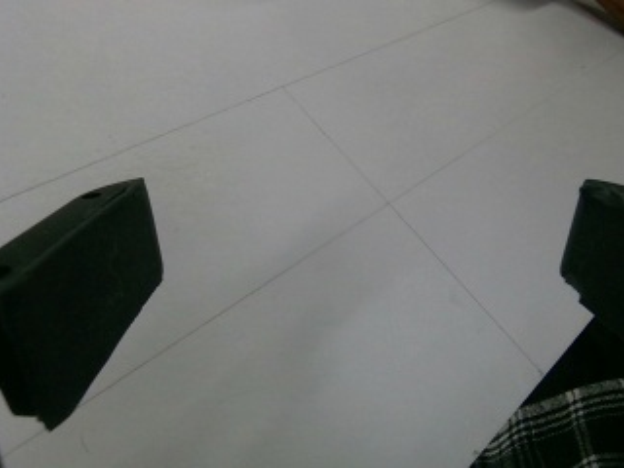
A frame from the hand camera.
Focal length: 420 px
1. Estimate how far the point at (336, 117) lies from the point at (121, 82) in the physical scene. I need it in centimeters.
11.4 cm
2. depth check: the point at (336, 117) vs the point at (197, 412), which is farther
The point at (336, 117)
3. Is the point at (277, 336) more in the foreground than the point at (121, 82)?
Yes
4. How long would a straight line from the point at (229, 433) to the point at (277, 336) be in centimeters?
4.0 cm
5. distance camera the point at (229, 433)
I need it in centimeters.
15.4 cm
6. Looking at this photo, what's the depth of the point at (385, 100) in centimeters?
25.3 cm
